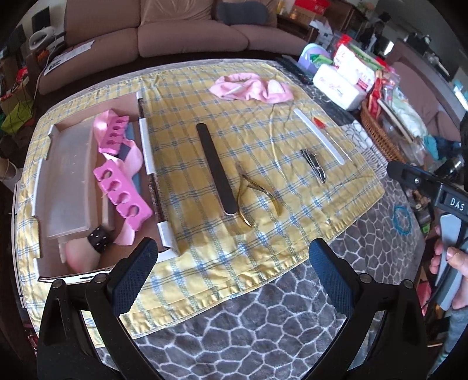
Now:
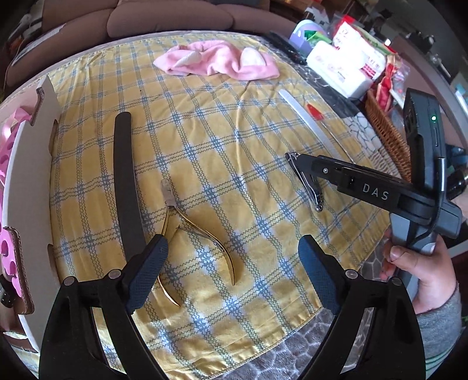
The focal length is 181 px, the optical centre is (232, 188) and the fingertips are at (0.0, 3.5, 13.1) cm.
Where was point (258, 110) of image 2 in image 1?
[282, 124]
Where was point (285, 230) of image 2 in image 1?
[303, 190]
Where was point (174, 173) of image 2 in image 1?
[240, 159]
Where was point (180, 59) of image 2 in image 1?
[231, 90]
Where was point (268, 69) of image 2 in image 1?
[286, 95]
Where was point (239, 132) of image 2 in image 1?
[272, 138]
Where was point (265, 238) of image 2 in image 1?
[293, 194]
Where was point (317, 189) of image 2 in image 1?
[321, 170]
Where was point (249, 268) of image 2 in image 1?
[286, 207]
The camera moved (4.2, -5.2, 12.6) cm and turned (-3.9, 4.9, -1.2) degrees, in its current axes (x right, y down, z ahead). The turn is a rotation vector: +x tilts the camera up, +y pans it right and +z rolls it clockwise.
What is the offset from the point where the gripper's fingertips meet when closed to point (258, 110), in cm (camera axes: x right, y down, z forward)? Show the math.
Match in image 1: (282, 124)
Lens distortion: too large to triangulate
Estimated depth: about 22.1 cm
Right of the camera: about 3.4 cm
Down from the camera: about -10.3 cm
From the fingertips = (right, down, depth) - fingertips = (3.4, -10.3, 22.1) - (0.0, 3.5, 13.1) = (3.4, -13.8, 9.0) cm
Between the fingers? no
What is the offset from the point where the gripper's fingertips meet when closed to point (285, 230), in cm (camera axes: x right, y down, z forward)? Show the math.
Match in image 1: (303, 190)
Lens distortion: small
With the camera's turn undone = (303, 190) rotated by (3.9, -4.9, 1.2) degrees = (286, 179)
Shift in y = 179 - 230 = -51 px
Pixels from centre = 179 - 188 = -9 px
Depth = (focal length * move down - pixels from centre * move ahead) / shift = (181 * (-5.2) - (-9) * 12.6) / (-51) = (-941.2 - (-113.4)) / (-51) = -827.8 / (-51) = 16.2 cm
Right of the camera: about 5.0 cm
Down from the camera: about 4.0 cm
From the fingertips = (right, down, depth) - fingertips = (5.0, 4.0, 16.2) - (0.0, 3.5, 13.1) = (5.0, 0.5, 3.1) cm
Between the fingers? no
